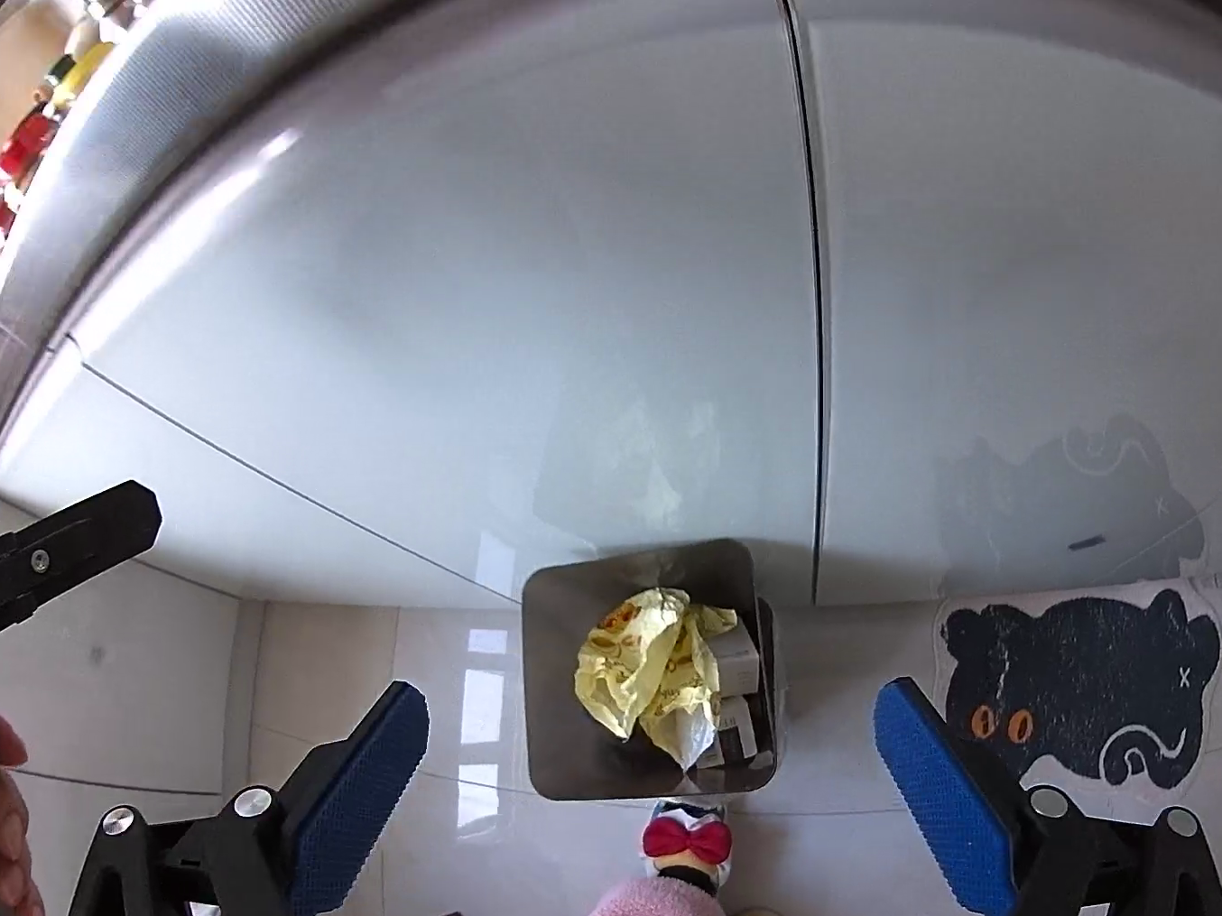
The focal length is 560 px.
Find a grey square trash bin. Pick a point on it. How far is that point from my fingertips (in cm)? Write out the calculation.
Where the fingertips would meet: at (649, 686), depth ≈ 12.9 cm
Grey square trash bin: at (574, 757), depth ≈ 44.4 cm
Ahead = object depth - fingertip depth = 44.4 - 12.9 = 31.5 cm
Right of the fingertips ≈ -6.1 cm
Down from the fingertips ≈ 15.4 cm
Distance = sqrt(ahead^2 + right^2 + down^2) = sqrt(31.5^2 + (-6.1)^2 + 15.4^2) = 35.6 cm
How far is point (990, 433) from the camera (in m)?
0.260
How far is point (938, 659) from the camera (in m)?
0.677
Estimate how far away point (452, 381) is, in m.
0.237
